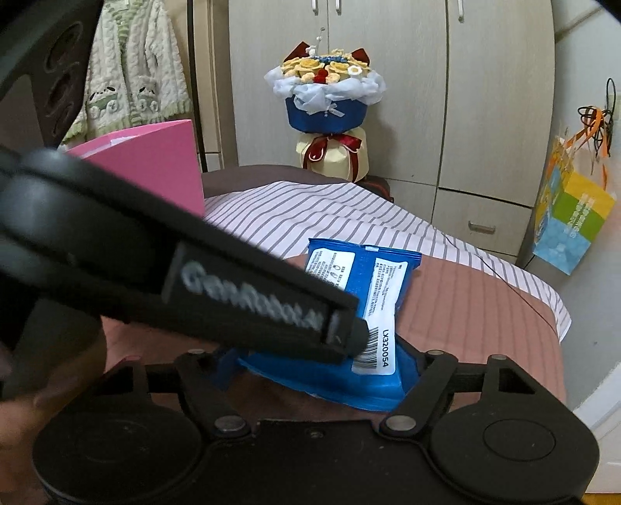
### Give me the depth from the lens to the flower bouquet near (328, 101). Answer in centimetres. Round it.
55 cm

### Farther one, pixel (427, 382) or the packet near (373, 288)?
the packet near (373, 288)

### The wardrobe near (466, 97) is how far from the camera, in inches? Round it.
25 in

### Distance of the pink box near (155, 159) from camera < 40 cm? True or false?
true

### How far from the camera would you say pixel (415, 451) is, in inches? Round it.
2 in

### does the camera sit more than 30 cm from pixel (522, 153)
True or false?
true

